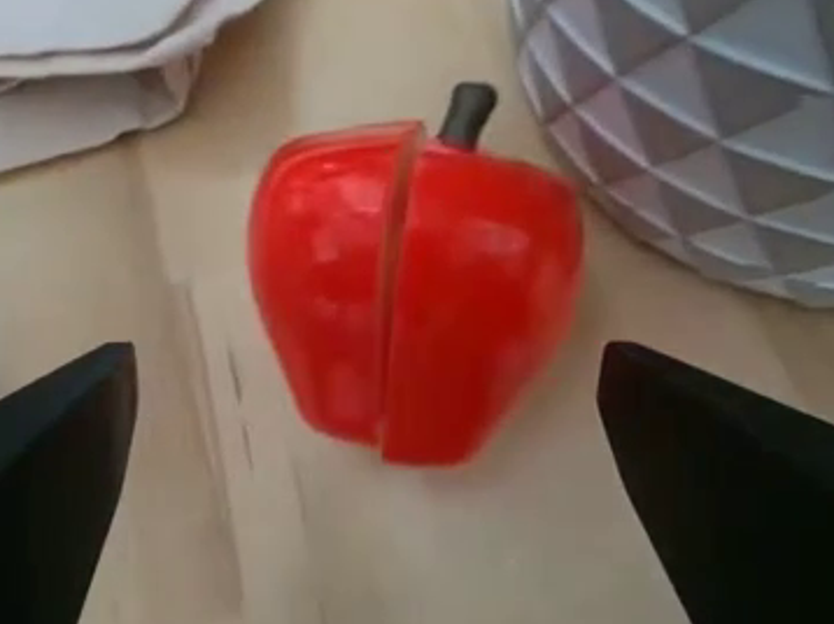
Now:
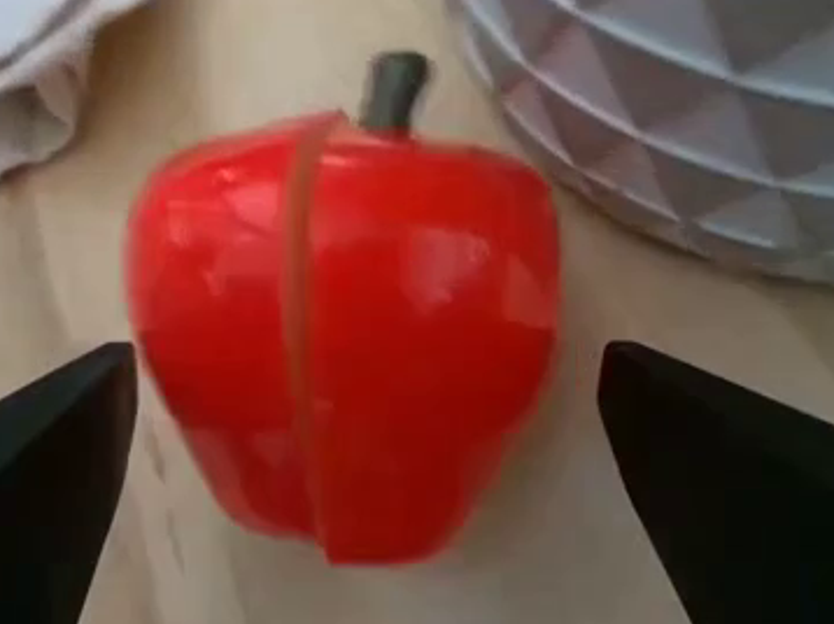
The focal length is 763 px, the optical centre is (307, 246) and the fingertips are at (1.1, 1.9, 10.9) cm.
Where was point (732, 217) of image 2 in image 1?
[717, 239]
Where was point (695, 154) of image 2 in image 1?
[691, 189]
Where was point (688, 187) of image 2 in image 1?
[685, 212]
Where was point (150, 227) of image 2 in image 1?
[272, 201]
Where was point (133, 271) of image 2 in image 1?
[256, 234]
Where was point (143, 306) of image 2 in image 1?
[261, 260]
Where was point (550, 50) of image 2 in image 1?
[592, 96]
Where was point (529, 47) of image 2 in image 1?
[576, 91]
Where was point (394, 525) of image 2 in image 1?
[434, 433]
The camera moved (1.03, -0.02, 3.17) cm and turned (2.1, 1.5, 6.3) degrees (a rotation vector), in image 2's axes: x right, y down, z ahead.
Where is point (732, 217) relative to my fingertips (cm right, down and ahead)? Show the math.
Same point in image 1: (717, 239)
Lens distortion: small
With the camera's turn undone = (717, 239) rotated by (-2.1, -1.5, -6.3) degrees = (690, 224)
Disparity in x = 690 - 732 = -42 px
Pixels from centre = 690 - 307 = 383 px
Depth = (focal length * move right - pixels from centre * move ahead) / disparity = (763 * 1.03 - 383 * 3.17) / (-42) = (785.89 - 1214.11) / (-42) = -428.22 / (-42) = 10.2 cm
Right of the camera = (x - centre x) * depth / focal length = (732 - 307) * 10.2 / 763 = 5.7 cm
Down from the camera = (y - centre y) * depth / focal length = (217 - 246) * 10.2 / 763 = -0.4 cm
From the fingertips = (right, down, depth) - fingertips = (5.7, -0.4, 10.2) - (1.1, 1.9, 10.9) = (4.6, -2.3, -0.7) cm
Between the fingers? no
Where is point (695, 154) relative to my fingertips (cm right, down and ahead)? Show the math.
Same point in image 1: (691, 189)
Lens distortion: small
With the camera's turn undone = (691, 189) rotated by (-2.1, -1.5, -6.3) degrees = (658, 178)
Disparity in x = 658 - 695 = -37 px
Pixels from centre = 658 - 307 = 351 px
Depth = (focal length * move right - pixels from centre * move ahead) / disparity = (763 * 1.03 - 351 * 3.17) / (-37) = (785.89 - 1112.67) / (-37) = -326.78 / (-37) = 8.8 cm
Right of the camera = (x - centre x) * depth / focal length = (695 - 307) * 8.8 / 763 = 4.5 cm
Down from the camera = (y - centre y) * depth / focal length = (154 - 246) * 8.8 / 763 = -1.1 cm
From the fingertips = (right, down, depth) - fingertips = (4.5, -1.1, 8.8) - (1.1, 1.9, 10.9) = (3.4, -3.0, -2.1) cm
Between the fingers? no
